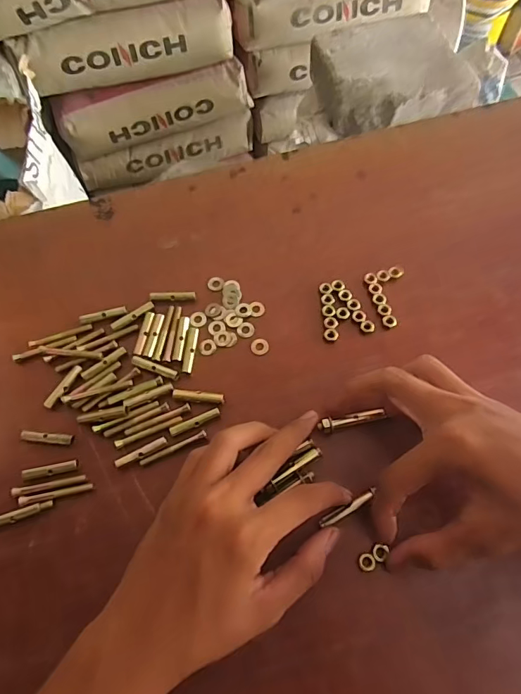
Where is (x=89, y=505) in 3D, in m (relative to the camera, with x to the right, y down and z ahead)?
(-0.114, 0.105, 0.300)

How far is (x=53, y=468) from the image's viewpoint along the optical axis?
30.7cm

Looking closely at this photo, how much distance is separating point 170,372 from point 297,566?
0.157 m

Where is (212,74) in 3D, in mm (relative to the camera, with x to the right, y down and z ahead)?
(-97, -558, 928)

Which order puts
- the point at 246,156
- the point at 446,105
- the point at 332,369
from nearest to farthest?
the point at 332,369 → the point at 446,105 → the point at 246,156

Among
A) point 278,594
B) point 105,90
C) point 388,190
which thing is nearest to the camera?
point 278,594

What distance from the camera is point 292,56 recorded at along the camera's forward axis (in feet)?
3.103

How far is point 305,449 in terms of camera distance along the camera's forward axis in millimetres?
306

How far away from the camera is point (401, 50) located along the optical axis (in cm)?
68.0

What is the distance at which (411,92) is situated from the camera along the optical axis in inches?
25.88

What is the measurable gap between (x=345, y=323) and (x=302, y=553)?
16.8cm

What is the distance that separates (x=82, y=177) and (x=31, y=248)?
69.9 cm

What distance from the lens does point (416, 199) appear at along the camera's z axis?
0.405 meters

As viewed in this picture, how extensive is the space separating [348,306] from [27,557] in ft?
0.921

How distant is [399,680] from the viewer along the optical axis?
0.838ft

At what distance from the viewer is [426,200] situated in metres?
0.403

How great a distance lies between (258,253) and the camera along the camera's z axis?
38.4 cm

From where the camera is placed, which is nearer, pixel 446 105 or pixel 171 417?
pixel 171 417

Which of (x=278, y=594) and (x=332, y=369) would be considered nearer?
(x=278, y=594)

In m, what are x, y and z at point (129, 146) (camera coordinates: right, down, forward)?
(-0.283, -0.433, 0.975)

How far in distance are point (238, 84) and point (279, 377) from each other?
33.00 inches

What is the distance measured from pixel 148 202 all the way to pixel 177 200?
2.6cm
